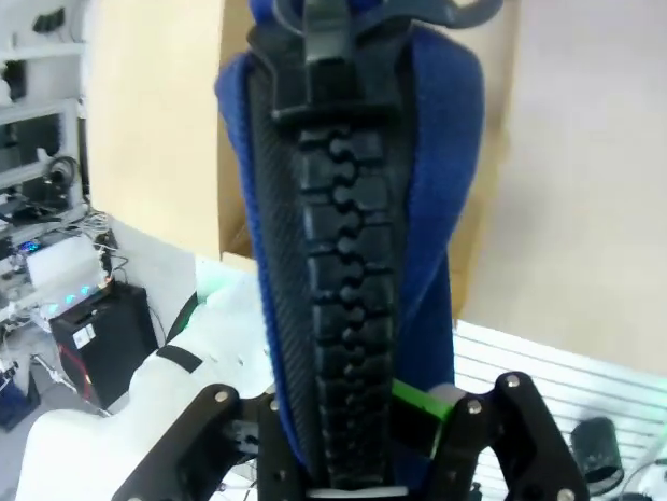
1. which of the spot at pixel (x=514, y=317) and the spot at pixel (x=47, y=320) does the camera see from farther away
The spot at pixel (x=47, y=320).
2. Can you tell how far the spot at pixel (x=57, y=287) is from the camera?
173.7cm.
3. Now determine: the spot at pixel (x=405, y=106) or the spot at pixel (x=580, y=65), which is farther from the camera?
The spot at pixel (x=580, y=65).
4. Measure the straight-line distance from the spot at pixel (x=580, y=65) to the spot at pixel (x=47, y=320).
232.2cm.
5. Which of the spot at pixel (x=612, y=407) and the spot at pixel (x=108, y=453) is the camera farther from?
The spot at pixel (x=612, y=407).
